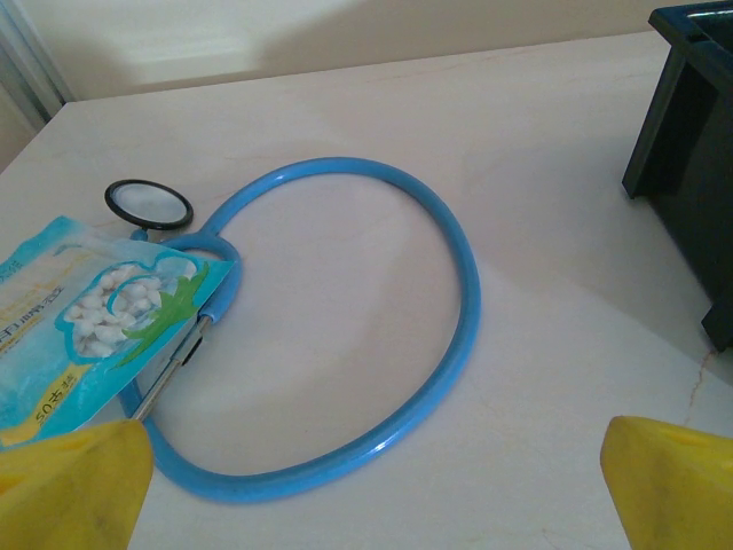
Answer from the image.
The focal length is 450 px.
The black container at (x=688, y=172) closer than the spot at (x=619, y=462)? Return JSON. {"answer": false}
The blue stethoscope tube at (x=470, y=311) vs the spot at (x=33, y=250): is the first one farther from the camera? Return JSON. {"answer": false}
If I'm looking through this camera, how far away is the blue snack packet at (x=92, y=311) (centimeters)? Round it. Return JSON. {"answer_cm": 18}
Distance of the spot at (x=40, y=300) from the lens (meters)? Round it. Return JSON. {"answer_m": 0.20}
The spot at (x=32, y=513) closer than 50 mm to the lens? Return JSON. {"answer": false}
